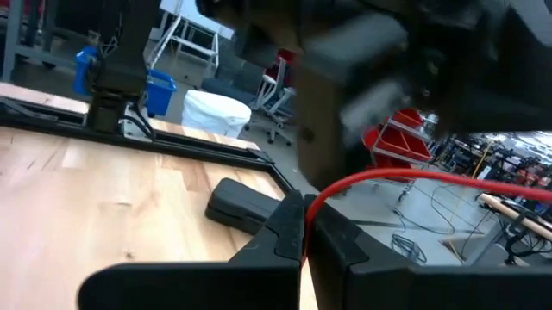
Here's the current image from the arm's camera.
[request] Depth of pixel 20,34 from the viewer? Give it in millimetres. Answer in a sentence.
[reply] Looking through the camera, pixel 20,34 is about 1875 mm away.
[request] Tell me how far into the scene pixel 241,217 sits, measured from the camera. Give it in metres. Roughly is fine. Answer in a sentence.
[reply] Pixel 241,217 sits 0.43 m from the camera.
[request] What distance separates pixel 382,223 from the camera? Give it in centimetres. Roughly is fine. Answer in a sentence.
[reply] Looking through the camera, pixel 382,223 is about 278 cm away.
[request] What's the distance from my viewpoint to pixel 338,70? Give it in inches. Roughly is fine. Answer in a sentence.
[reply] Along the camera's viewing axis, pixel 338,70 is 3 in out.
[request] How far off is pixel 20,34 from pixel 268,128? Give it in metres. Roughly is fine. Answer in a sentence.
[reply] Going straight from pixel 268,128 to pixel 20,34 covers 2.57 m.
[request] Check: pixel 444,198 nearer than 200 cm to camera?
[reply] No
